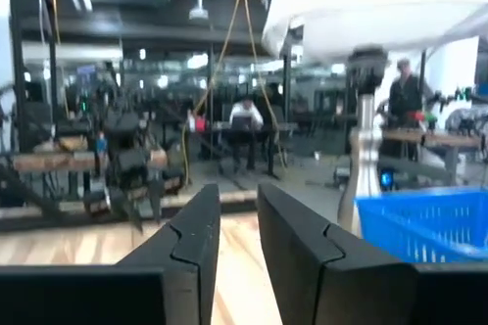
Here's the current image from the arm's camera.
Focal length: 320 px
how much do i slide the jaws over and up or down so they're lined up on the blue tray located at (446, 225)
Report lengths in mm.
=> 214 right and 124 down
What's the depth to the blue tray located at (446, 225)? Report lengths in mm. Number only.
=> 308
